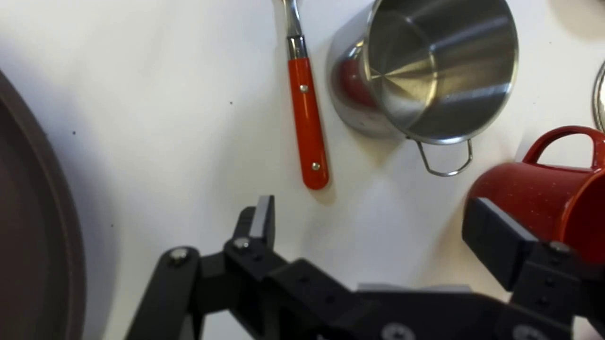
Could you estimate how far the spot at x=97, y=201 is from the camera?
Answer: about 8.2 inches
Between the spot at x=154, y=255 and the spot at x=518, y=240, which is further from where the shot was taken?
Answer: the spot at x=154, y=255
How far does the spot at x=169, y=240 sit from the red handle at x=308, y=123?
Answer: about 4.5 inches
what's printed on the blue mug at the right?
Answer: The mug is red, not blue.
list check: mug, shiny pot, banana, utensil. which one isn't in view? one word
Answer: Banana
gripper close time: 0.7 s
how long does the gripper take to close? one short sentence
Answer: The gripper takes 0.7 s to close.
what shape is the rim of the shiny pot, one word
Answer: Round
